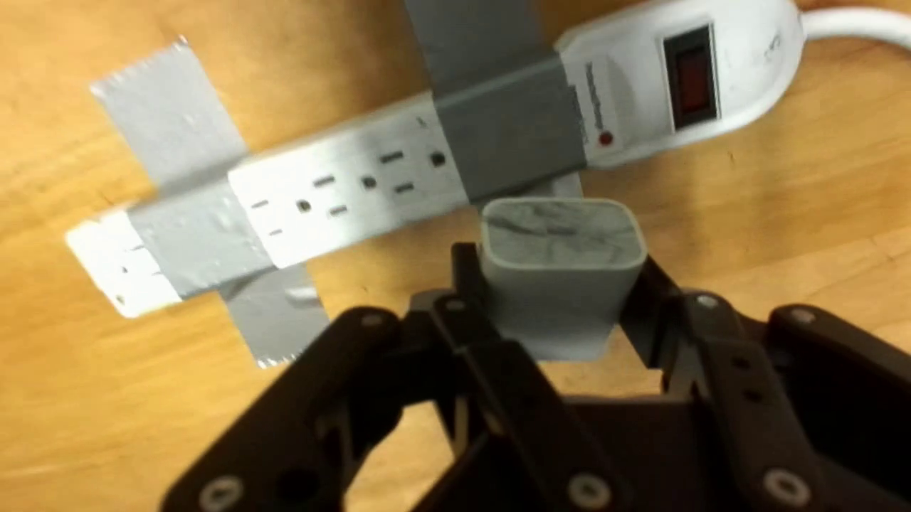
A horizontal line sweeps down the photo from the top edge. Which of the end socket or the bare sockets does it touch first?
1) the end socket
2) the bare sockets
2) the bare sockets
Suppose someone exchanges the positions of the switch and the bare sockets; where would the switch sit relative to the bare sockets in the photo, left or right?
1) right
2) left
2) left
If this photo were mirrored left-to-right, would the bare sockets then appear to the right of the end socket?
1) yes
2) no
2) no
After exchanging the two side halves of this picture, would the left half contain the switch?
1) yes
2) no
1) yes
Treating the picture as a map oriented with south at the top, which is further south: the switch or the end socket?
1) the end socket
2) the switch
2) the switch
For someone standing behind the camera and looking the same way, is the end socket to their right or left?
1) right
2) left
2) left
